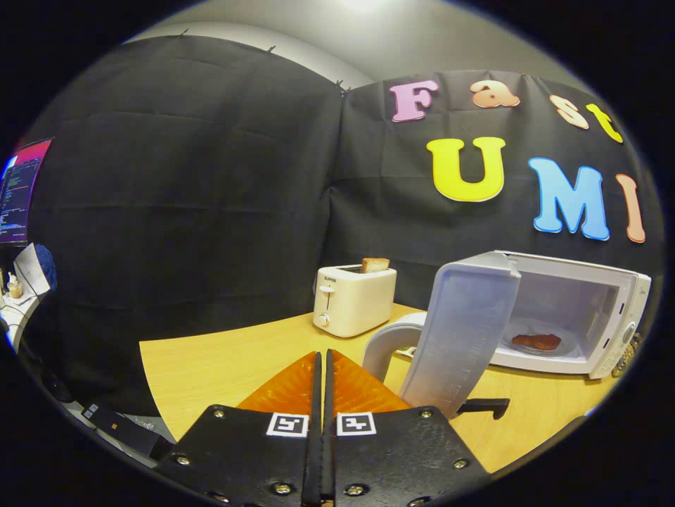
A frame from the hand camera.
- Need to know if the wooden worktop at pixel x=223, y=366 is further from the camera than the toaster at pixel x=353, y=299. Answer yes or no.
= No
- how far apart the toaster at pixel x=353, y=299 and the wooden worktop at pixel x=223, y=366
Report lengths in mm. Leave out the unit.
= 299
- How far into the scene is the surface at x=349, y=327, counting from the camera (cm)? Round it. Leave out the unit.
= 48
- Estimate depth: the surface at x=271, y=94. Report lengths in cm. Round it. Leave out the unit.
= 74
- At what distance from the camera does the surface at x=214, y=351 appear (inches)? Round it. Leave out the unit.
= 14
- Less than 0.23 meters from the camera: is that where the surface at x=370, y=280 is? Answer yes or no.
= No
